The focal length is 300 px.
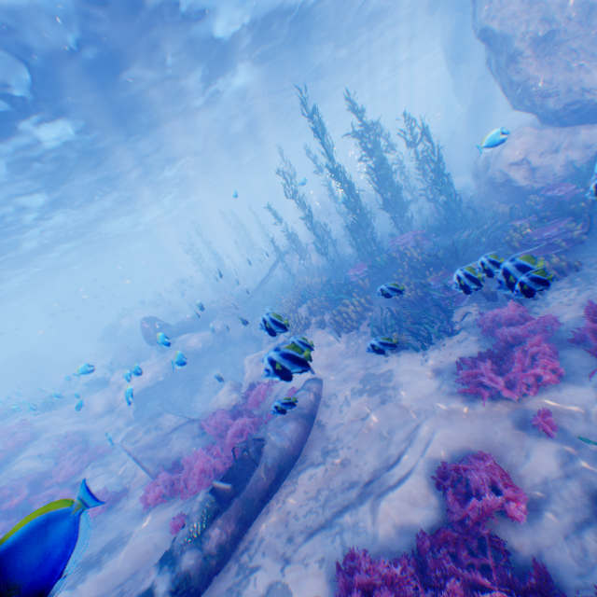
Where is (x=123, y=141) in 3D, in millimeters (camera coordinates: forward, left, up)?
(17062, 9998, 8984)

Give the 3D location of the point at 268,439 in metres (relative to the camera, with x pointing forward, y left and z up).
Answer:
(7.08, 0.72, -3.35)

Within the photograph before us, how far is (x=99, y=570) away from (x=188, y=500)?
1940 mm

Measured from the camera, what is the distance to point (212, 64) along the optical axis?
14641mm

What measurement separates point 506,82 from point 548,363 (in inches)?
449

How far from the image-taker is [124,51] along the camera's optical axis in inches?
431

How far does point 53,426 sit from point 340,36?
2936 cm

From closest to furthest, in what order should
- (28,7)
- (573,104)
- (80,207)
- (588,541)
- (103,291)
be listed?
(588,541)
(28,7)
(573,104)
(80,207)
(103,291)

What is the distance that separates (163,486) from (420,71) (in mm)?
56764

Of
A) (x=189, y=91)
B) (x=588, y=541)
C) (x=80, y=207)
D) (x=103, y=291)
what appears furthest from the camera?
(x=103, y=291)

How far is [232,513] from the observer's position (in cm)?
563

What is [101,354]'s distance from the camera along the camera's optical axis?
30172 mm

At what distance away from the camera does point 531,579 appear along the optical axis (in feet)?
10.9

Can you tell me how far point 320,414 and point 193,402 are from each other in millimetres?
14120

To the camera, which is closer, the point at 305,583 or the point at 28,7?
the point at 305,583

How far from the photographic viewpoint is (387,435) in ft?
21.4

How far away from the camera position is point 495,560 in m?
3.89

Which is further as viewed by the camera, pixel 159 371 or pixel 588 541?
pixel 159 371

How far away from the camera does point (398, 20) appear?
854 inches

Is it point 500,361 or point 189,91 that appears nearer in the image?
point 500,361

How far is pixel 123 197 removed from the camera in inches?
1036

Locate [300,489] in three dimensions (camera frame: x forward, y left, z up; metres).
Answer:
(6.22, -0.05, -3.97)

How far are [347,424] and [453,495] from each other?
9.70ft
